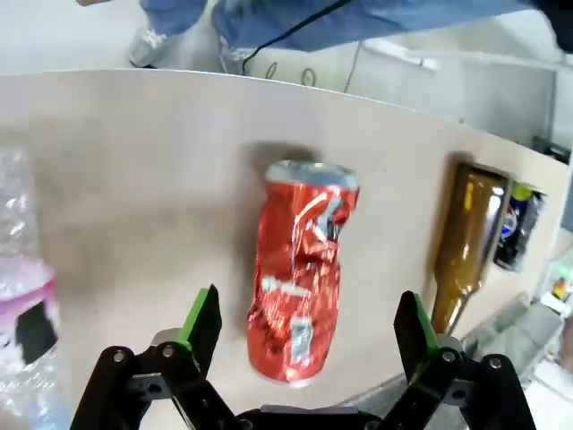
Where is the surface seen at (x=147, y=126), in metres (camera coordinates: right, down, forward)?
(-0.068, -0.045, 0.144)

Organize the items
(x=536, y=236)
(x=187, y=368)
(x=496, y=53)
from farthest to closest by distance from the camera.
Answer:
(x=496, y=53), (x=536, y=236), (x=187, y=368)

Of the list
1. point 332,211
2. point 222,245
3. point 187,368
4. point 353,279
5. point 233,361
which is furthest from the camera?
point 353,279

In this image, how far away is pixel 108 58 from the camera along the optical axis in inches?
29.56

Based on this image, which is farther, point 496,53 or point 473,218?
point 496,53

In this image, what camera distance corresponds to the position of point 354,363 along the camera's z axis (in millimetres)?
292

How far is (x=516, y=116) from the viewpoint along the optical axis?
186.2cm

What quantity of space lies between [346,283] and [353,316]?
39 millimetres

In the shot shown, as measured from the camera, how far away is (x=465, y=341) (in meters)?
0.413

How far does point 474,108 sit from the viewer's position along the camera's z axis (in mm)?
1584

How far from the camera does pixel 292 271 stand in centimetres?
16.0

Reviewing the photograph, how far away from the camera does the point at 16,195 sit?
11.9cm

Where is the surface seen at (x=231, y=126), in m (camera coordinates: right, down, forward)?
(-0.029, -0.049, 0.165)

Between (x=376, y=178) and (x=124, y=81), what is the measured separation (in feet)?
0.566

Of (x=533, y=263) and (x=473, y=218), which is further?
(x=533, y=263)

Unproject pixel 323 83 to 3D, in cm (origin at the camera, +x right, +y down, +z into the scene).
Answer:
(13.5, -49.3, 110.6)

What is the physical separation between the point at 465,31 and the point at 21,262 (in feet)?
6.416

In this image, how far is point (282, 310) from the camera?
168mm

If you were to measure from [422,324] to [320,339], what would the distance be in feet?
0.268

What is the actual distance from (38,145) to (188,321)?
0.360ft

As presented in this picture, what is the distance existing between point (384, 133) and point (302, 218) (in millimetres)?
107

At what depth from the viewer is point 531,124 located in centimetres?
202.8

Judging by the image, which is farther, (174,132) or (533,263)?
(533,263)
